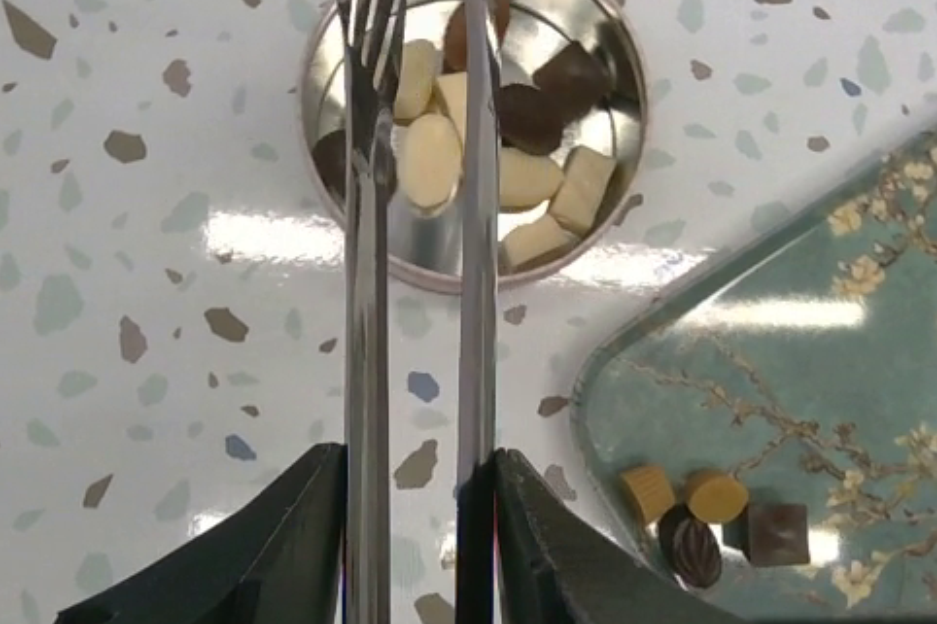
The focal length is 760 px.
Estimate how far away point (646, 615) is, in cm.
7.0
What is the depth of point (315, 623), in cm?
11.0
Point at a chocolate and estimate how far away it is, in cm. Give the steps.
Location: (531, 127)
Endpoints: (529, 86), (529, 152)
Span in the image = 152 − 86 = 66 px
True span ≈ 2.8 cm
Distance = focal length × true span / span in the image = 760 × 2.8 / 66 = 32.2 cm
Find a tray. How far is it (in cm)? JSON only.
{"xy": [867, 364], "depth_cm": 34.8}
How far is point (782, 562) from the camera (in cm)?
32.8
